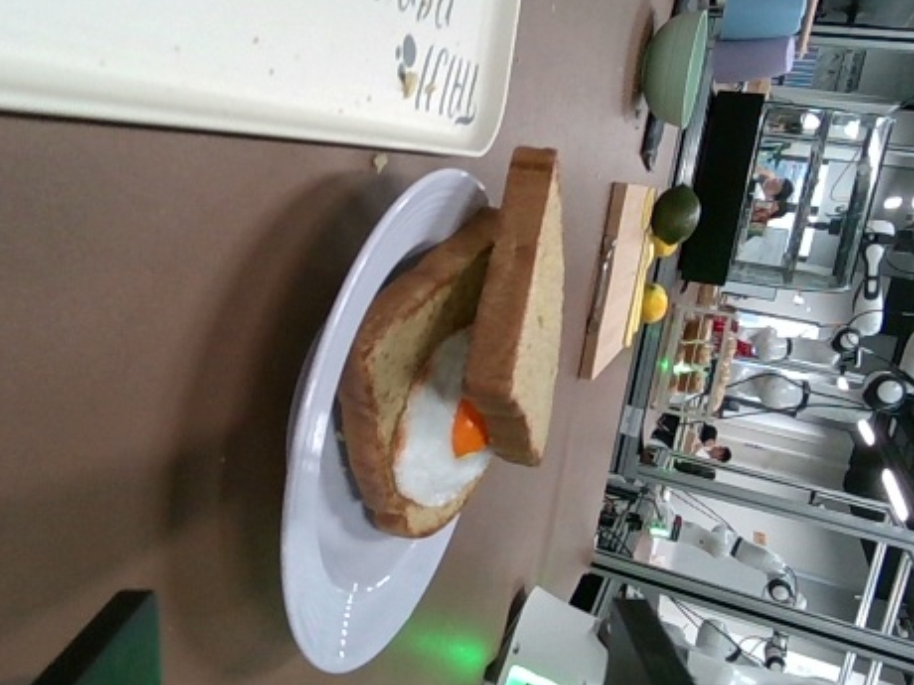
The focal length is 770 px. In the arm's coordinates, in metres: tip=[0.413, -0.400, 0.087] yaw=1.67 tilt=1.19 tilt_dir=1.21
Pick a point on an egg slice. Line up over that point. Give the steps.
Egg slice: pixel (444, 453)
Spot straight below the gripper: (55, 520)
Gap right in the picture ~ 0.157 m
Gap up in the picture ~ -0.077 m, ignoring height (the point only appears above the landing spot because of the viewpoint)
Picture right, in the arm's axes = (cos(yaw), sin(yaw)) = (cos(1.67), sin(1.67)) = (-0.099, 0.995)
Picture up, in the arm's axes = (-sin(yaw), cos(yaw)) = (-0.995, -0.099)
Move = gap right * picture right + gap up * picture up = 0.157 * (-0.099, 0.995) + (-0.077) * (-0.995, -0.099) = (0.061, 0.164) m
Target = tip + move = (0.413, -0.400) + (0.061, 0.164) = (0.474, -0.236) m
Length of the move = sqrt(0.061**2 + 0.164**2) = 0.175 m
Lined up to begin with (within 0.02 m)? 0.175 >= 0.02, so no
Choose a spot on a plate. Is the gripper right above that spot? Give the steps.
Plate: pixel (356, 578)
Spot straight below the gripper: (55, 520)
Gap right in the picture ~ 0.112 m
Gap up in the picture ~ -0.123 m
Picture right, in the arm's axes = (cos(yaw), sin(yaw)) = (cos(1.67), sin(1.67)) = (-0.099, 0.995)
Picture up, in the arm's axes = (-sin(yaw), cos(yaw)) = (-0.995, -0.099)
Move = gap right * picture right + gap up * picture up = 0.112 * (-0.099, 0.995) + (-0.123) * (-0.995, -0.099) = (0.111, 0.124) m
Target = tip + move = (0.413, -0.400) + (0.111, 0.124) = (0.524, -0.276) m
Length of the move = sqrt(0.111**2 + 0.124**2) = 0.166 m
Lined up (within 0.02 m)? 0.166 >= 0.02, so no
